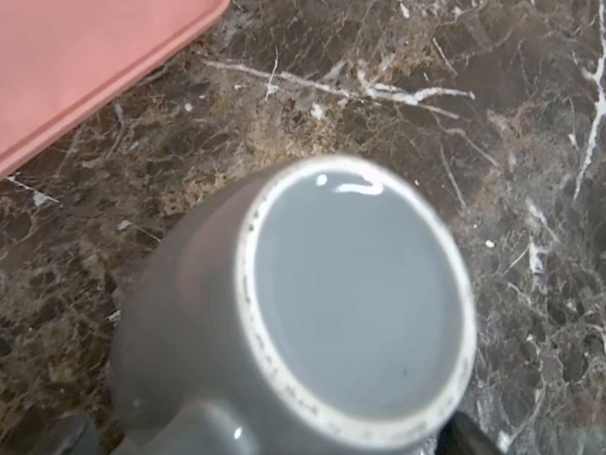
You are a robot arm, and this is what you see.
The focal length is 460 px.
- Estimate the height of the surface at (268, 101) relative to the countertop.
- approx. 0.0cm
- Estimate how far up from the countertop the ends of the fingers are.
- approx. 7.7cm
